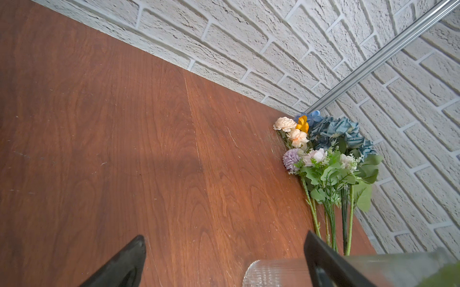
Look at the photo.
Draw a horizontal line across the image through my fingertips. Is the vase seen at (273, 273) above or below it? Below.
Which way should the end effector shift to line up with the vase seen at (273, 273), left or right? Right.
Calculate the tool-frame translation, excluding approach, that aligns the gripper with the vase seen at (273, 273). Right 6.9 cm / down 16.8 cm.
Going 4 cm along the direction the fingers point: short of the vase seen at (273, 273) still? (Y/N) Y
